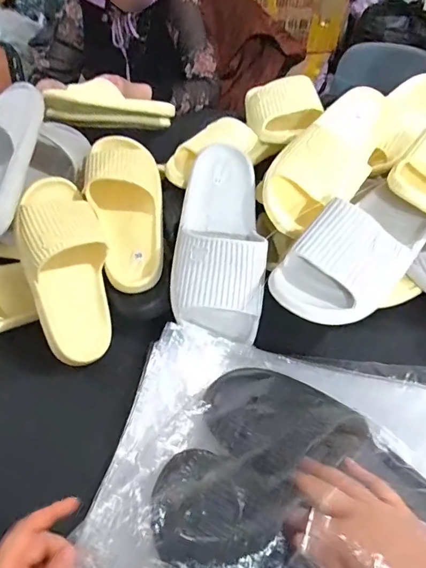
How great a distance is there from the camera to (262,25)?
1402mm

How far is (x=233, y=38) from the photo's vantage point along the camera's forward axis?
1.448 metres

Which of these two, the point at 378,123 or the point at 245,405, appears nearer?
the point at 245,405

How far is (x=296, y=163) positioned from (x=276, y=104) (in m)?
0.152

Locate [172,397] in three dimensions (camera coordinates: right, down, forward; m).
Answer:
(-0.045, 0.124, 0.464)

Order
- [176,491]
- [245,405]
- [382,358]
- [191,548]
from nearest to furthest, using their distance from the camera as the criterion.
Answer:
[191,548], [176,491], [245,405], [382,358]

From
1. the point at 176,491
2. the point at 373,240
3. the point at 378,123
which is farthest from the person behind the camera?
the point at 378,123

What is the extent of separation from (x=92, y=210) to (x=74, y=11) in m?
0.830

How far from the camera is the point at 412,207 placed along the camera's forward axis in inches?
20.90

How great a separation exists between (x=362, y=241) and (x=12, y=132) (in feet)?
1.425

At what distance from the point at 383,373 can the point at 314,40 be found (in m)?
2.129

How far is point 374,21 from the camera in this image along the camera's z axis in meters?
1.993

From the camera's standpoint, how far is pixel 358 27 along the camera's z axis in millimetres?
2020

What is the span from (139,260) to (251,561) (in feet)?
1.247

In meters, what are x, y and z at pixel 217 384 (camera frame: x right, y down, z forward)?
(0.004, 0.108, 0.458)

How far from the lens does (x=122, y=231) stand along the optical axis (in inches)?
23.02

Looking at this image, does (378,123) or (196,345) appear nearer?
(196,345)

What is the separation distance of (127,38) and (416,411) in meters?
1.125

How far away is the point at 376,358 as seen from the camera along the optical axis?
51.9 cm

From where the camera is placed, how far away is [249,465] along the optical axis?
14.17 inches

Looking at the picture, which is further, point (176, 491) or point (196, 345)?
point (196, 345)

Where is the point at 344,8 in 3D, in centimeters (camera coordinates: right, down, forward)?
(65.4, -136.7, 210.7)

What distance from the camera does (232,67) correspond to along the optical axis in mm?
1430
